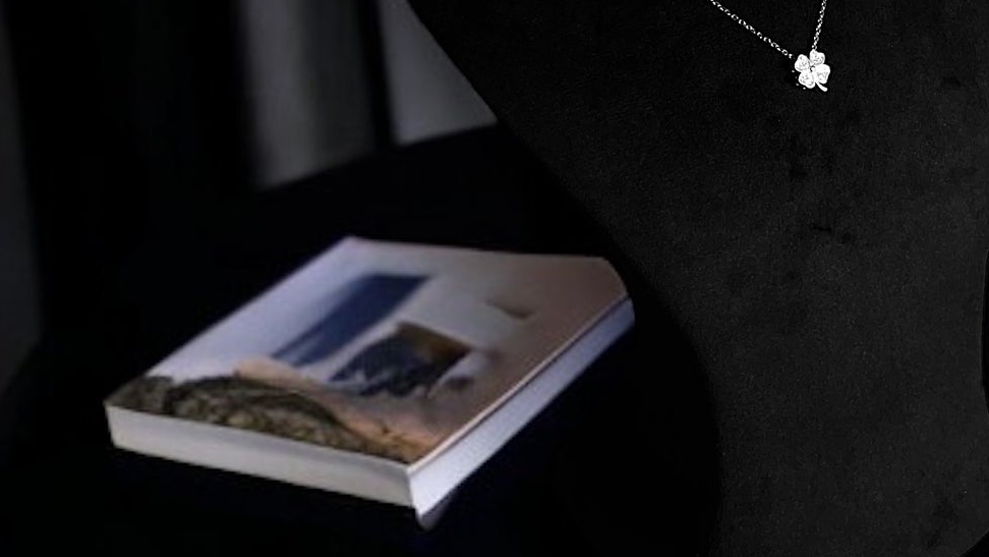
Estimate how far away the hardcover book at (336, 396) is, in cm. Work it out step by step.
Edge pixels: (108, 422), (631, 306)
Real size ≈ 24.5 cm
Size in the image = sqrt((631 - 108)^2 + (422 - 306)^2) = 536 px
Focal length ≈ 1710 px
Depth = focal length * real size / size in the image = 1710 * 24.5 / 536 = 78.2 cm
